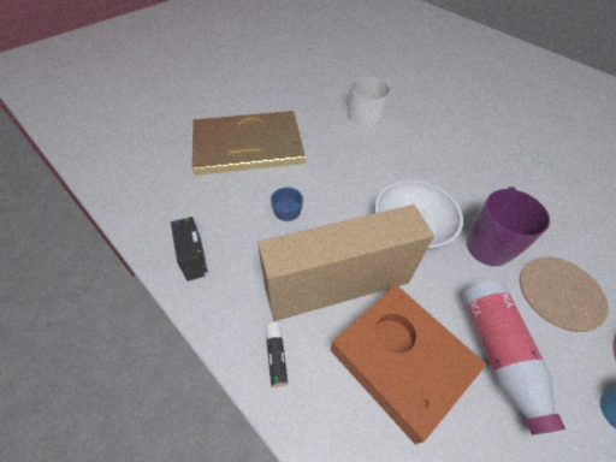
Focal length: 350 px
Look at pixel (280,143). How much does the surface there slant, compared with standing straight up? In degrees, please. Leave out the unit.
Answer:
90
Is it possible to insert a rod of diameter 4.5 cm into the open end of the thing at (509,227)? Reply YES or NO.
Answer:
YES
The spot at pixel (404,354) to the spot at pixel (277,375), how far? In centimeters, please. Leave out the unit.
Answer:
13.3
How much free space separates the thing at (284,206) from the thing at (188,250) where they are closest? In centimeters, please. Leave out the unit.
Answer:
10.3
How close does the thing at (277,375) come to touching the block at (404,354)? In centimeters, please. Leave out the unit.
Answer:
5.1
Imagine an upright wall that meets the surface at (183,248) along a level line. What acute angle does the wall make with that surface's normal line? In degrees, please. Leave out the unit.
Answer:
0
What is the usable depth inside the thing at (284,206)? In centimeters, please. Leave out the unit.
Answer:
1.9
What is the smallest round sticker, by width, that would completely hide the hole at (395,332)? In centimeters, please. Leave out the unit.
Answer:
4.3
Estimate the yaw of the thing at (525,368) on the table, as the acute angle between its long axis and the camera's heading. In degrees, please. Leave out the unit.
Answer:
9
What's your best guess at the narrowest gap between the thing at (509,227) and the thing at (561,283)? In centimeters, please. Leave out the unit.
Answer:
1.7
